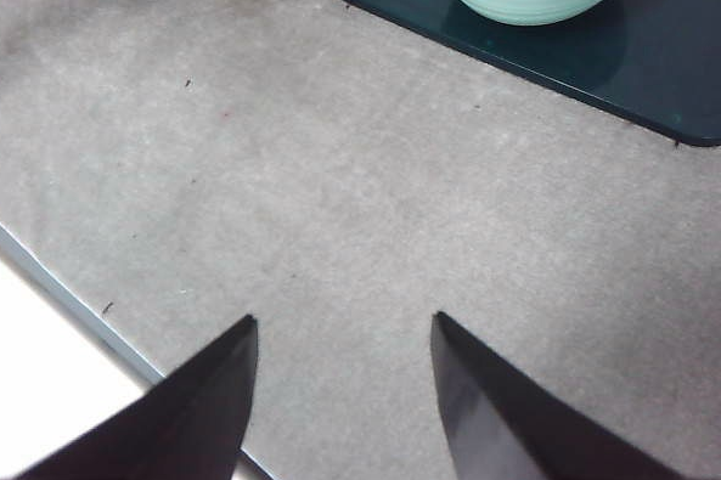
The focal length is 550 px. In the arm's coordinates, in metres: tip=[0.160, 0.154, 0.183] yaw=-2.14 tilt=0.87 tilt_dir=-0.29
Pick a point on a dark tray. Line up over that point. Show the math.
Dark tray: pixel (638, 56)
Where the gripper would land: (445, 404)
Offset right in the picture ≈ 0.119 m
Offset up in the picture ≈ 0.177 m
Picture right, in the arm's axes = (cos(yaw), sin(yaw)) = (cos(-2.14), sin(-2.14)) = (-0.539, -0.842)
Picture up, in the arm's axes = (-sin(yaw), cos(yaw)) = (0.842, -0.539)
Move = offset right × picture right + offset up × picture up = 0.119 × (-0.539, -0.842) + 0.177 × (0.842, -0.539) = (0.085, -0.196) m
New position = tip + move = (0.160, 0.154) + (0.085, -0.196) = (0.245, -0.042) m
Distance to move = √(0.085² + (-0.196)²) = 0.214 m
Lined up before the move (within 0.02 m)? 0.214 ≥ 0.02, so no
